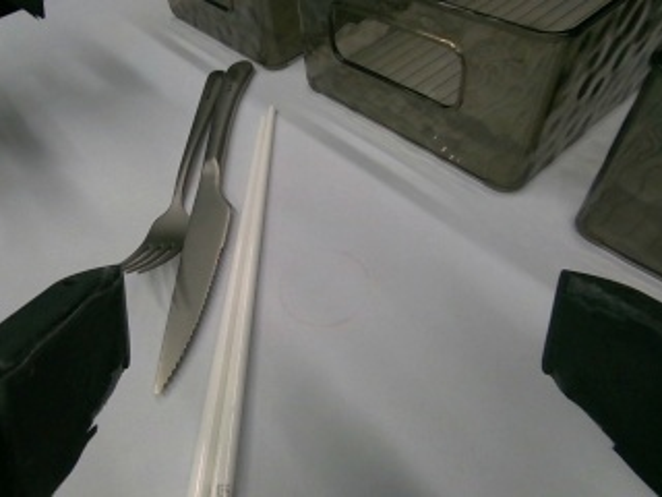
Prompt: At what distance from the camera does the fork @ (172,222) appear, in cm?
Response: 22.3 cm.

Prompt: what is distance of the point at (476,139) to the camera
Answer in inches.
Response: 8.2 in.

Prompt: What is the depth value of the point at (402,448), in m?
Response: 0.154 m.

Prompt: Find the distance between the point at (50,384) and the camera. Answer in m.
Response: 0.059 m.

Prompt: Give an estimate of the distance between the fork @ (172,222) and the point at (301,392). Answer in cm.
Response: 11.1 cm.

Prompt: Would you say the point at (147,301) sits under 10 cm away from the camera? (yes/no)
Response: No.

